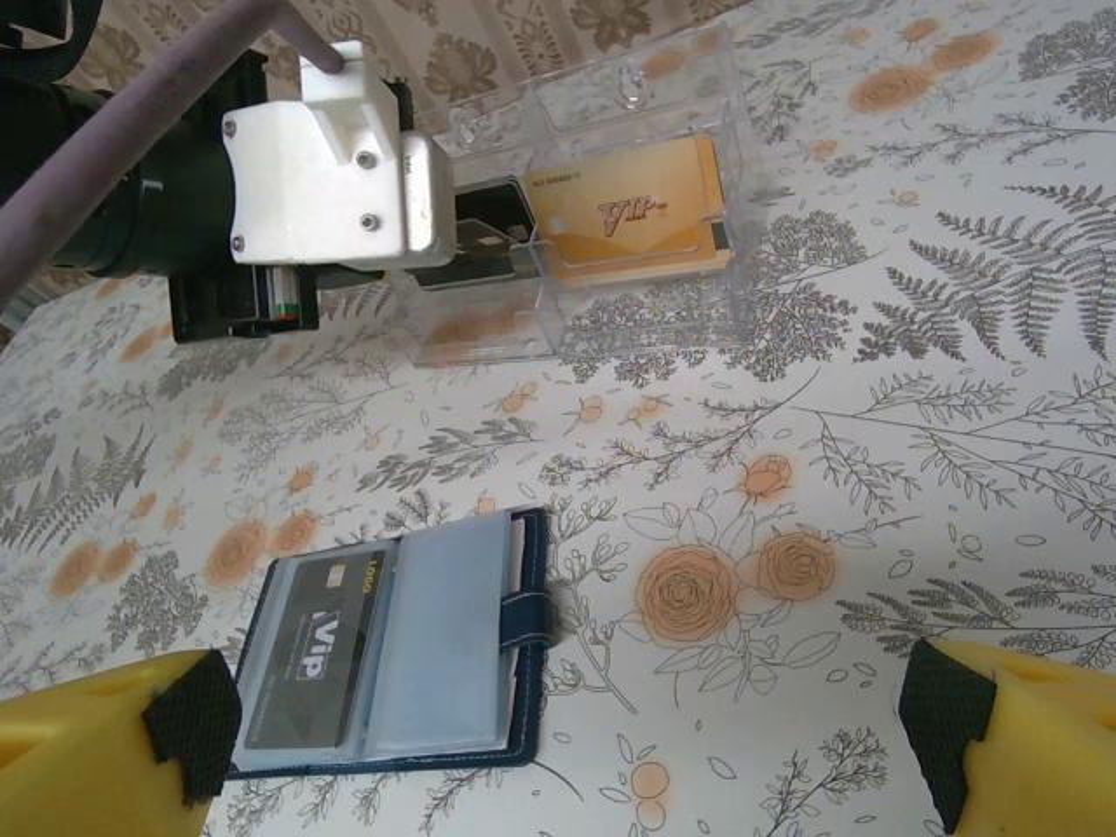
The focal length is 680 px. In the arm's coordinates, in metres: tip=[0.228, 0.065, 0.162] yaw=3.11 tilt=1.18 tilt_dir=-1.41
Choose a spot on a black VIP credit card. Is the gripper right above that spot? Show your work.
Black VIP credit card: pixel (314, 672)
Going straight down, the gripper lands: below the picture
Gap right in the picture ~ -0.182 m
Gap up in the picture ~ 0.074 m
Picture right, in the arm's axes = (cos(yaw), sin(yaw)) = (cos(3.11), sin(3.11)) = (-1.000, 0.032)
Picture up, in the arm's axes = (-sin(yaw), cos(yaw)) = (-0.032, -1.000)
Move = gap right * picture right + gap up * picture up = -0.182 * (-1.000, 0.032) + 0.074 * (-0.032, -1.000) = (0.180, -0.080) m
New position = tip + move = (0.228, 0.065) + (0.180, -0.080) = (0.408, -0.015) m
Length of the move = sqrt(0.180**2 + (-0.080)**2) = 0.197 m
Lined up (within 0.02 m)? 0.197 >= 0.02, so no
